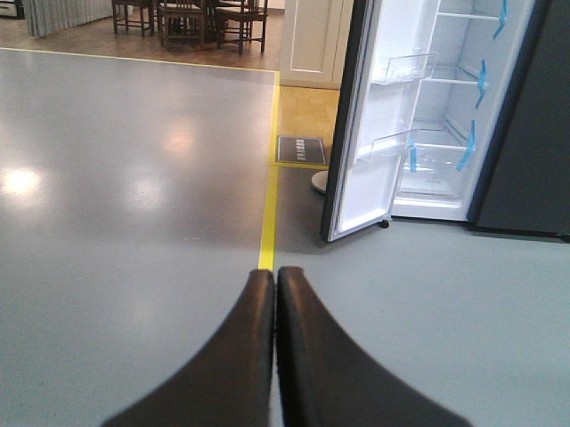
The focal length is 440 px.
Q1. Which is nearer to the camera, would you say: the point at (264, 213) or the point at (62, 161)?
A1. the point at (264, 213)

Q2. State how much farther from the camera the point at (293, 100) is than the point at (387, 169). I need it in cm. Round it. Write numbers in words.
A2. one hundred ninety centimetres

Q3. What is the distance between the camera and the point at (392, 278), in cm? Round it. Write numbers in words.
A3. one hundred sixty centimetres

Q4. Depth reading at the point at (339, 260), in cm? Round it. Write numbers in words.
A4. one hundred sixty-nine centimetres

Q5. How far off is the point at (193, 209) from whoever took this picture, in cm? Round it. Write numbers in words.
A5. one hundred ninety-seven centimetres

